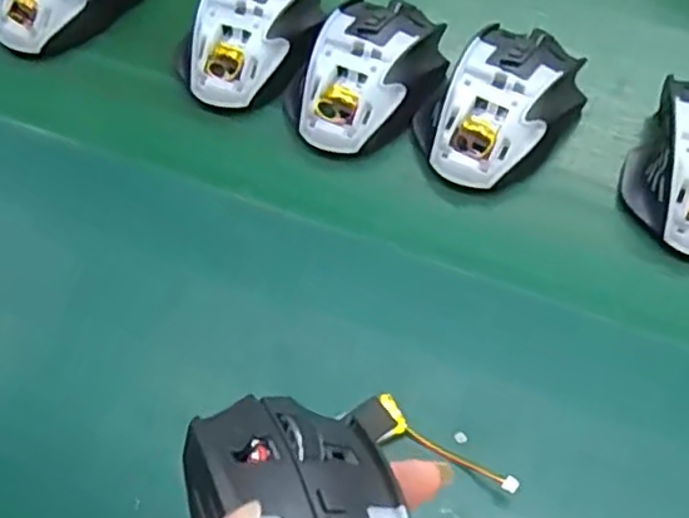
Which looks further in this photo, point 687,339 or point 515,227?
point 515,227

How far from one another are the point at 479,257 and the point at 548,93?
0.320 feet

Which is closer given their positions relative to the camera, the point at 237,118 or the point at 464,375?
the point at 464,375

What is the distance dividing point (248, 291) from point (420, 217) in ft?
0.335

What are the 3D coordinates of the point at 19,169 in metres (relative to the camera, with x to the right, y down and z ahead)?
(-0.183, -0.050, 0.425)

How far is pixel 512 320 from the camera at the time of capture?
37.2 centimetres

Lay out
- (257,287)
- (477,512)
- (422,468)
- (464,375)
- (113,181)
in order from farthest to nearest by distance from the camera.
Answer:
(113,181) > (257,287) > (464,375) > (477,512) > (422,468)

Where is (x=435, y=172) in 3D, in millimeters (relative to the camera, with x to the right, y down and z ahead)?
(50, -48, 424)

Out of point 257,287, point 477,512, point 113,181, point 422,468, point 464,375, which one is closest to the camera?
point 422,468

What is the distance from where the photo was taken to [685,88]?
428 mm

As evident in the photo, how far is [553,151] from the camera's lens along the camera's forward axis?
0.429 meters

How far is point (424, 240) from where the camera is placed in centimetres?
40.5

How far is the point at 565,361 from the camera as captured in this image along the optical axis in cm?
35.7

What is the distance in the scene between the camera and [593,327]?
37.1 centimetres

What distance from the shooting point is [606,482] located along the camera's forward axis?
32.2 centimetres

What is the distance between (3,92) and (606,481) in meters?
0.412

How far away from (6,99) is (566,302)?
13.95 inches

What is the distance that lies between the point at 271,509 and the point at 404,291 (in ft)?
0.665

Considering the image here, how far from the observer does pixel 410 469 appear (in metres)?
0.241

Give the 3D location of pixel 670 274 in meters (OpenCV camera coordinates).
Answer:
(0.167, 0.008, 0.391)

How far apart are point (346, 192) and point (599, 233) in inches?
5.41

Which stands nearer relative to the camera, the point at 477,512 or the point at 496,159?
the point at 477,512

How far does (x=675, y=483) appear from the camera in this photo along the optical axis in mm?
324
